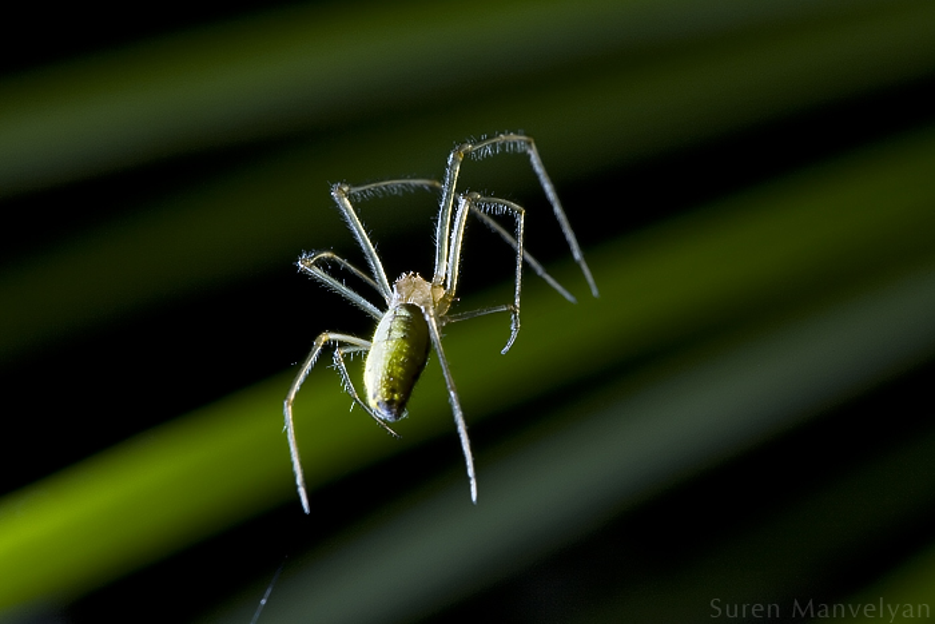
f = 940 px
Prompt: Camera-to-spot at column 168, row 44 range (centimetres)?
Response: 4.8 cm

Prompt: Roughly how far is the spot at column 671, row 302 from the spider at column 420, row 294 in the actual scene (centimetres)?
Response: 1.2 cm

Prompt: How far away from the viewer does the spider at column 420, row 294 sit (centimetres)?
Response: 4.6 cm

